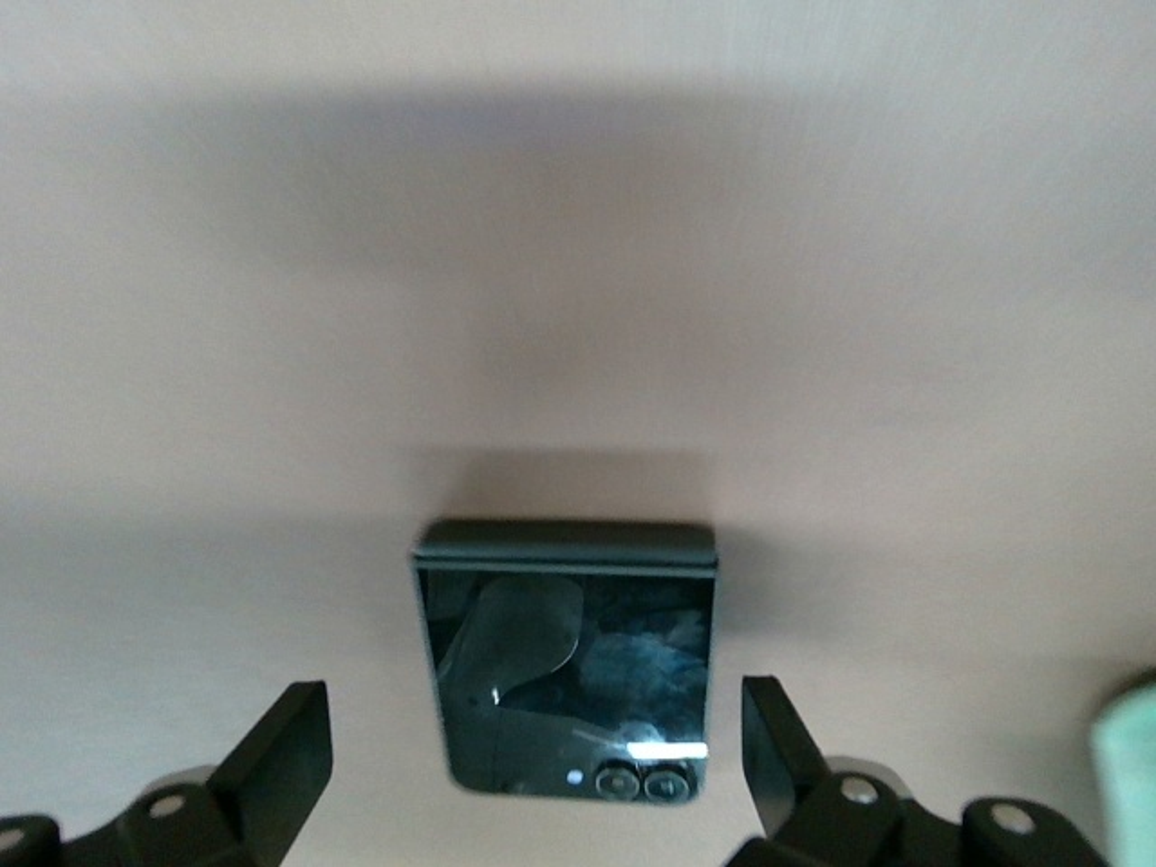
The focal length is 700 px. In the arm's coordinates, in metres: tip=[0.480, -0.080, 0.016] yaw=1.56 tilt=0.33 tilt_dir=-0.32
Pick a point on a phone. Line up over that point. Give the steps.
Phone: pixel (566, 661)
Going straight down, the gripper lands at: (541, 665)
Gap right in the picture ≈ 0.007 m
Gap up in the picture ≈ 0.001 m
Picture right, in the arm's axes = (cos(yaw), sin(yaw)) = (cos(1.56), sin(1.56)) = (0.011, 1.000)
Picture up, in the arm's axes = (-sin(yaw), cos(yaw)) = (-1.000, 0.011)
Move = gap right × picture right + gap up × picture up = 0.007 × (0.011, 1.000) + 0.001 × (-1.000, 0.011) = (-0.001, 0.007) m
Goal = tip + move = (0.480, -0.080) + (-0.001, 0.007) = (0.479, -0.073) m
Length of the move = √((-0.001)² + 0.007²) = 0.007 m
Lined up already (within 0.02 m)? 0.007 < 0.02, so yes
